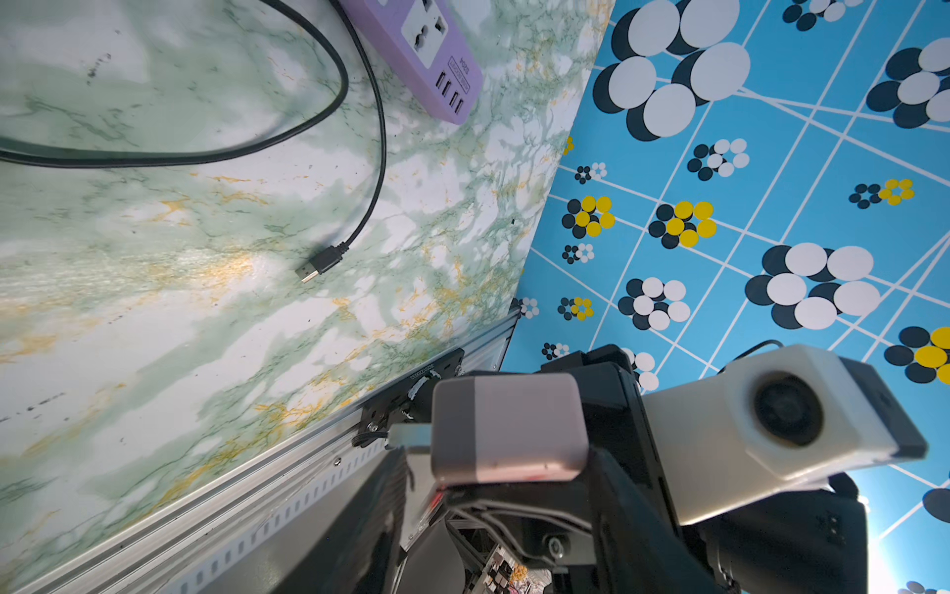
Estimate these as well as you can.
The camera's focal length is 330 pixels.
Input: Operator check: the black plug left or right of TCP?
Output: left
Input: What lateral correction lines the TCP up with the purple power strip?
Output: left: 5.2 cm
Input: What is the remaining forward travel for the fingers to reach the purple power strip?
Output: 19.8 cm
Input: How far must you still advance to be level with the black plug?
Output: 17.9 cm
